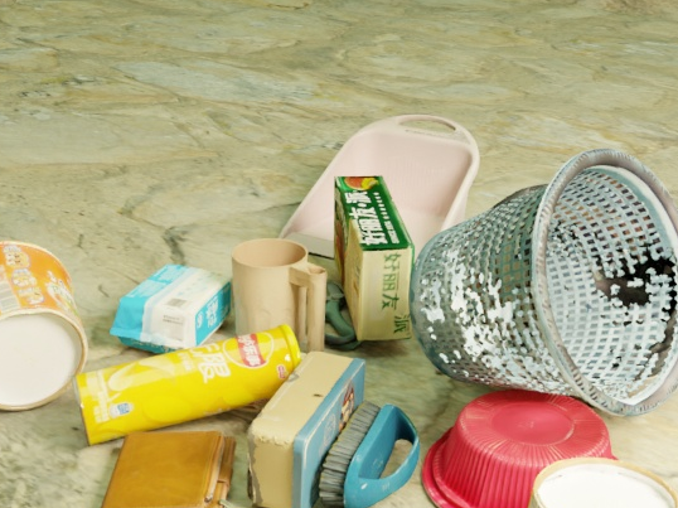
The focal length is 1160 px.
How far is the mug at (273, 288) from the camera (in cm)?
127.1
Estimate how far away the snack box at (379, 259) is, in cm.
133.7
